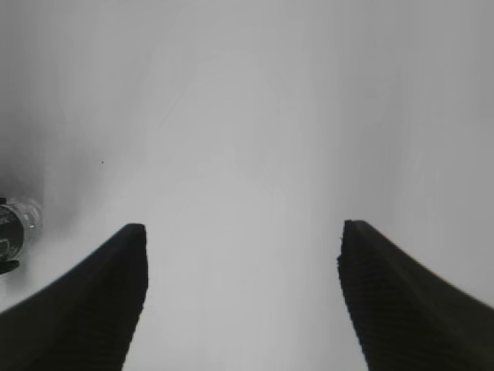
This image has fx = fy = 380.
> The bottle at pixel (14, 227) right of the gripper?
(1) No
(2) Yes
(1) No
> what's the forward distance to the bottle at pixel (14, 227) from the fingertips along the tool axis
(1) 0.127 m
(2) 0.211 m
(2) 0.211 m
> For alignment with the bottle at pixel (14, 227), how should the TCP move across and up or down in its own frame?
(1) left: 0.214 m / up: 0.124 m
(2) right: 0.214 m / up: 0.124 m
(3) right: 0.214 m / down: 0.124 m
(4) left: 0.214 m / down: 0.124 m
(4) left: 0.214 m / down: 0.124 m
